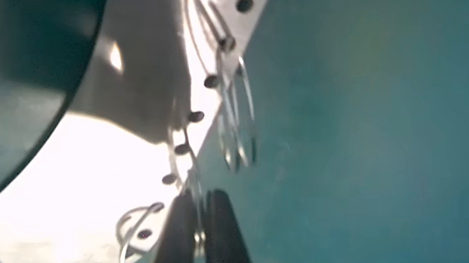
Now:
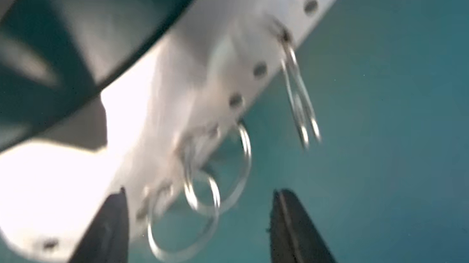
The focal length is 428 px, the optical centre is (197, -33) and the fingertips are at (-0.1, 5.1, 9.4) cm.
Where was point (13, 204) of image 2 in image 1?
[10, 248]
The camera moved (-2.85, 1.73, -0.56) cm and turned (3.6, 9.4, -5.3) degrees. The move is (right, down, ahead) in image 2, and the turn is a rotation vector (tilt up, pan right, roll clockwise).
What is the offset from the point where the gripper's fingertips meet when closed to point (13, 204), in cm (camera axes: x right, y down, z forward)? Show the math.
Same point in image 1: (10, 248)
Lens distortion: small
Corrected for the turn = (10, 248) rotated by (-3.6, -9.4, 5.3) degrees = (-124, 295)
Disparity in x = -124 - 13 = -137 px
Pixels from centre = -124 - 197 = -321 px
Depth = (focal length × move right - pixels from centre × move ahead) / disparity = (428 × (-2.85) - (-321) × (-0.56)) / (-137) = (-1219.8 - 179.76) / (-137) = -1399.56 / (-137) = 10.2 cm
Right of the camera ≈ -4.4 cm
Down from the camera ≈ 5.2 cm
From the fingertips = (right, down, depth) - fingertips = (-4.4, 5.2, 10.2) - (-0.1, 5.1, 9.4) = (-4.3, 0.1, 0.8) cm
Between the fingers? maybe
